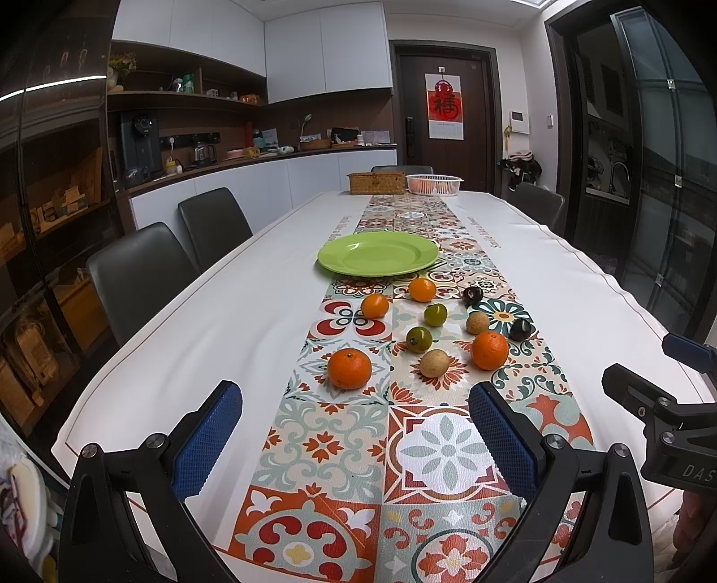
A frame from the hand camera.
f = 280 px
Operator: is the point at (209, 215) nearer to camera compared to the point at (295, 190)
(Y/N)
Robot: Y
Operator: Taking depth into account, what's the distance between the point at (240, 365) and the point at (438, 534)?
Robot: 255mm
Operator: Roughly how far is the point at (202, 414) from the point at (209, 215) in the actual scene?
Robot: 1233mm
